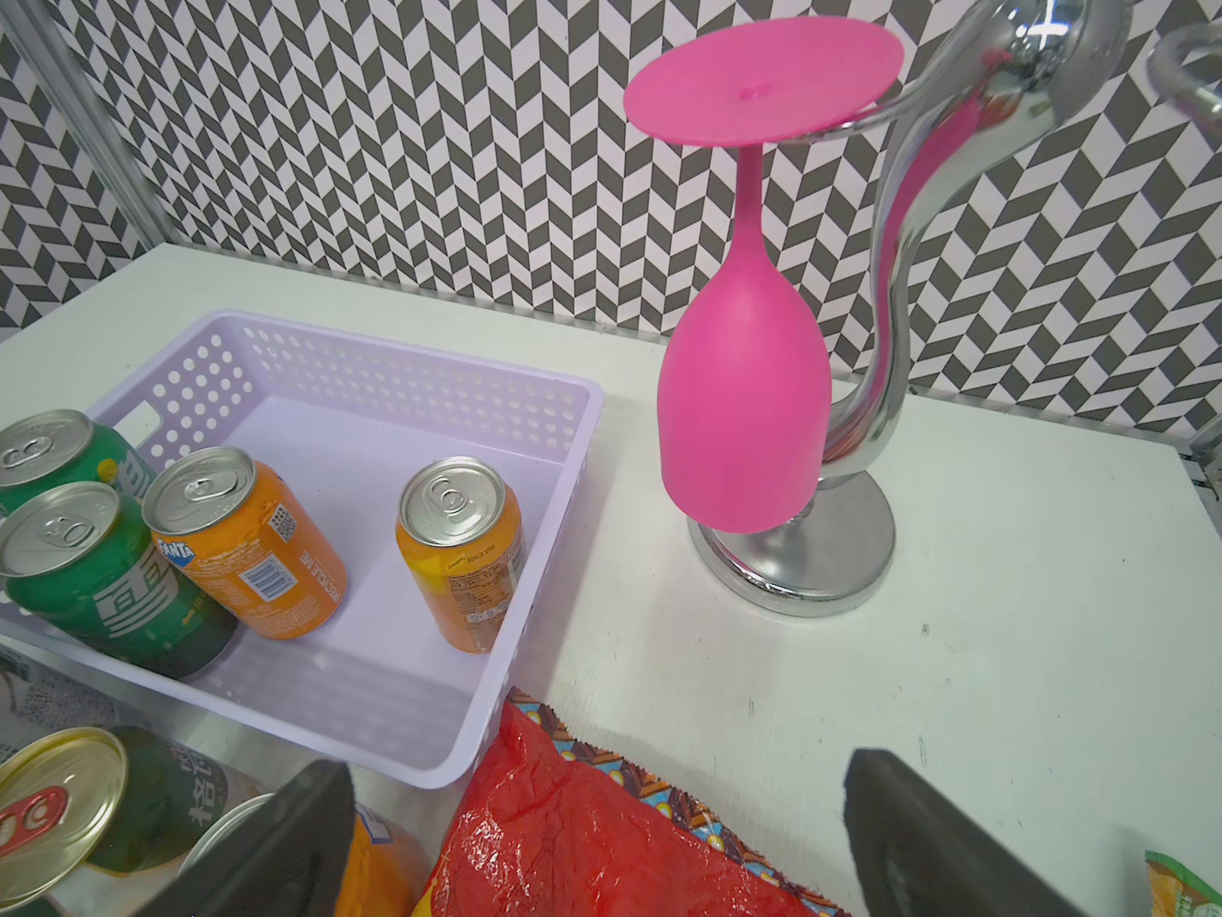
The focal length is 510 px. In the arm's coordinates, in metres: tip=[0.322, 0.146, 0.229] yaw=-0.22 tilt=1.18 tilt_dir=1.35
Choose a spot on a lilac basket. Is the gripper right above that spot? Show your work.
Lilac basket: at (399, 357)
Spot straight below the gripper: (570, 878)
Error right in the picture ≈ -0.127 m
Error up in the picture ≈ 0.288 m
Picture right, in the arm's axes = (cos(yaw), sin(yaw)) = (cos(-0.22), sin(-0.22)) = (0.976, -0.218)
Picture up, in the arm's axes = (-sin(yaw), cos(yaw)) = (0.218, 0.976)
Move = error right × picture right + error up × picture up = -0.127 × (0.976, -0.218) + 0.288 × (0.218, 0.976) = (-0.061, 0.309) m
Goal = tip + move = (0.322, 0.146) + (-0.061, 0.309) = (0.261, 0.455) m
Length of the move = √((-0.061)² + 0.309²) = 0.315 m
Lined up (within 0.02 m)? 0.315 ≥ 0.02, so no
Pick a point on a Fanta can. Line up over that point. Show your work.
Fanta can: at (247, 549)
Spot straight below the gripper: (570, 878)
Error right in the picture ≈ -0.169 m
Error up in the picture ≈ 0.122 m
Picture right, in the arm's axes = (cos(yaw), sin(yaw)) = (cos(-0.22), sin(-0.22)) = (0.976, -0.218)
Picture up, in the arm's axes = (-sin(yaw), cos(yaw)) = (0.218, 0.976)
Move = error right × picture right + error up × picture up = -0.169 × (0.976, -0.218) + 0.122 × (0.218, 0.976) = (-0.138, 0.156) m
Goal = tip + move = (0.322, 0.146) + (-0.138, 0.156) = (0.184, 0.302) m
Length of the move = √((-0.138)² + 0.156²) = 0.208 m
Lined up to begin with (within 0.02 m)? 0.208 ≥ 0.02, so no
